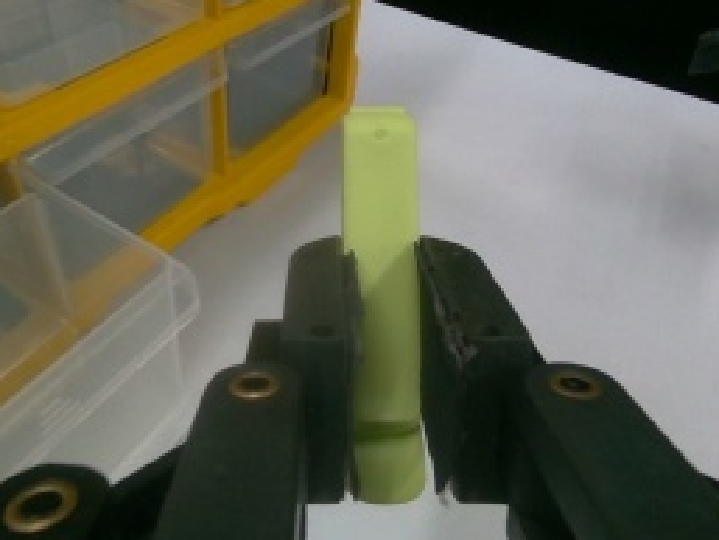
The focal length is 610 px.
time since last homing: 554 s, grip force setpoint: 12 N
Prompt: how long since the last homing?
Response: 554 s

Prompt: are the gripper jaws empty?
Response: No, they're holding a pale green object.

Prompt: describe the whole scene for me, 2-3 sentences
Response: A dark gripper holds a long pale green object upright between its two jaws. On the left is a yellow-framed cabinet with clear plastic drawers, one of them pulled out. The surface underneath is white, with a black area at the top right.

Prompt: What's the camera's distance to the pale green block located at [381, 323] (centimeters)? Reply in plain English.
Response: Approximately 8.9 centimetres.

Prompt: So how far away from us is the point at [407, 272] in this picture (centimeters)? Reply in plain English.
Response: Somewhere near 8.9 centimetres.

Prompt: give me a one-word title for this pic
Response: Grasp

